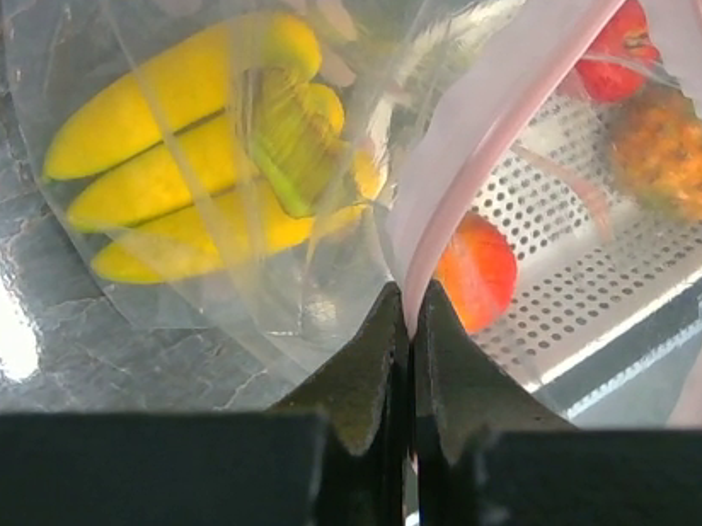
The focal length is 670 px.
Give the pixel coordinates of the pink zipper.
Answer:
(522, 113)

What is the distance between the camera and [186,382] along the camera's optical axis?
416 mm

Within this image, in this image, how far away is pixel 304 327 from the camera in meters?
0.422

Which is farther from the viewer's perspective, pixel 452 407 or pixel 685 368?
pixel 685 368

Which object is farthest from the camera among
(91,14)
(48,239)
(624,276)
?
(624,276)

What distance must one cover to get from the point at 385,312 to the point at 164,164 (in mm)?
251

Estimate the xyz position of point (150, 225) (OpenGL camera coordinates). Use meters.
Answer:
(-0.103, 0.020, -0.358)

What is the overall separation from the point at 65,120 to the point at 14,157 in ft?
0.098

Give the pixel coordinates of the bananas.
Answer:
[198,162]

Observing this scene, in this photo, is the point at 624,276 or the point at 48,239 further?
the point at 624,276

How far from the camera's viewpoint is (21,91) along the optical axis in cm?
33.3

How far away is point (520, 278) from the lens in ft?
1.626

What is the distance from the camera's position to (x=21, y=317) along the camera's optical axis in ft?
1.197

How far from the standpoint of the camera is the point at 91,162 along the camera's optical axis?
351 millimetres

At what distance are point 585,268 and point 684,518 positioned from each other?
19.41 inches

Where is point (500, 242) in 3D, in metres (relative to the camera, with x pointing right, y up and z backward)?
(0.092, 0.013, -0.405)

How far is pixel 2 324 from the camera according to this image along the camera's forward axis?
36.3 centimetres

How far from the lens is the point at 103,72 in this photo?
345 millimetres

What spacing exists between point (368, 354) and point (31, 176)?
11.76 inches
